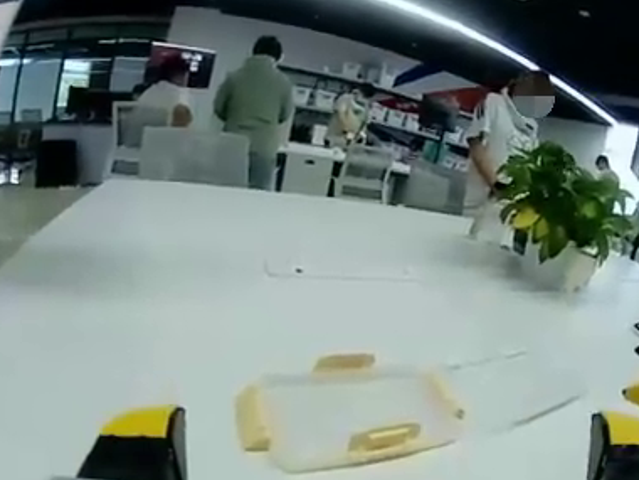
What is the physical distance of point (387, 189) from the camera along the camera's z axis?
3.33 meters

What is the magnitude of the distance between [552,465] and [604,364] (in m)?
0.29

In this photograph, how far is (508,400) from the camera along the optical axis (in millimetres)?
323

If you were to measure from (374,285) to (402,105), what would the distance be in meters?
6.17

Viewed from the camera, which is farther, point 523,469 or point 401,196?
point 401,196

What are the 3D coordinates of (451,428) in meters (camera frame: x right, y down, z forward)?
(0.116, 0.177, 0.281)

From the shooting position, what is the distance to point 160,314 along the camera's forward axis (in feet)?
1.28

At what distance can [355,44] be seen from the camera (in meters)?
5.48

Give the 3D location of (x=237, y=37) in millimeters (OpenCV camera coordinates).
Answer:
(-1460, -3215, 5002)

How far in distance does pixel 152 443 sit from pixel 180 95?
2471 mm

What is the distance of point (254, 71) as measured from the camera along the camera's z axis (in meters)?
2.27

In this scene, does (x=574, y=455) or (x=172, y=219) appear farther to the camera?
(x=172, y=219)

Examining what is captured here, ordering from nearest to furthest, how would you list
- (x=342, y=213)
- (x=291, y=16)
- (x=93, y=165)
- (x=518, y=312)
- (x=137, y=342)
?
1. (x=137, y=342)
2. (x=518, y=312)
3. (x=342, y=213)
4. (x=93, y=165)
5. (x=291, y=16)

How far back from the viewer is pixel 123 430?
84 millimetres

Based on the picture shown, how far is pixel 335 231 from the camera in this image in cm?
83.6

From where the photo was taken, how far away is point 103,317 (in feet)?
1.17

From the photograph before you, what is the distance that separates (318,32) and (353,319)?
19.671 ft
